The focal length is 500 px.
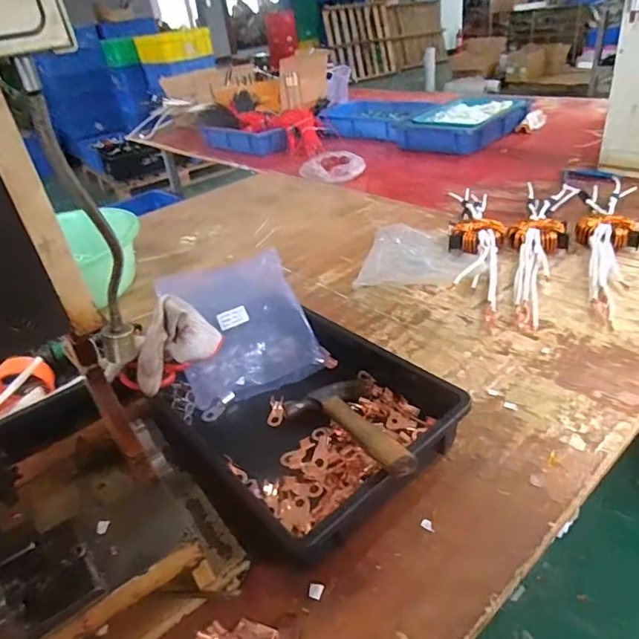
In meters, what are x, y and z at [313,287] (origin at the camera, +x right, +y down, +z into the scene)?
(-0.011, -0.054, 0.844)

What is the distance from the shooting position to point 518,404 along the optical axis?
0.570 meters

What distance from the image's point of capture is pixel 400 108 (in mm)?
1756

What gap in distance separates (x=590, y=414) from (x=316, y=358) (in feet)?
1.055

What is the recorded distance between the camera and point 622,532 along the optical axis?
1142 millimetres

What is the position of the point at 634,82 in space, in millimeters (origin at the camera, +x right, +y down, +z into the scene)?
(654, -491, 1027)

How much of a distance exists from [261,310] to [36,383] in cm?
29.9

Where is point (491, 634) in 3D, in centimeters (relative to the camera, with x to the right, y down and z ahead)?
(34.0, 62.2, 98.0)

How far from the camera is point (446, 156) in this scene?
1.394m

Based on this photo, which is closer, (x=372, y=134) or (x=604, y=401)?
(x=604, y=401)

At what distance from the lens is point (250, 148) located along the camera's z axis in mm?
1563

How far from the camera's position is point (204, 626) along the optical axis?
40.6 centimetres

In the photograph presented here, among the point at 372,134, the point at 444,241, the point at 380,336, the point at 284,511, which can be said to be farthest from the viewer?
the point at 372,134

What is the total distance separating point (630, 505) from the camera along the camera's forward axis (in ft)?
3.967

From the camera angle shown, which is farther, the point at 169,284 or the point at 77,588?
the point at 169,284

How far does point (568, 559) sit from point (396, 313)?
795 mm

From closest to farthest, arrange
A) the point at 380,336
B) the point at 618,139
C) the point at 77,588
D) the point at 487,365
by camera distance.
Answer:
the point at 77,588 < the point at 487,365 < the point at 380,336 < the point at 618,139

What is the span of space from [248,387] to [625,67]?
1023mm

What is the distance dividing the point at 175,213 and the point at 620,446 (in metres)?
1.059

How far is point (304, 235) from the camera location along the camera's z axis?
1.032 metres

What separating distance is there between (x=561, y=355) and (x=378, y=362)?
231 mm

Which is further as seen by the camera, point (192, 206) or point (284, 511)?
point (192, 206)

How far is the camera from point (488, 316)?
0.706 meters
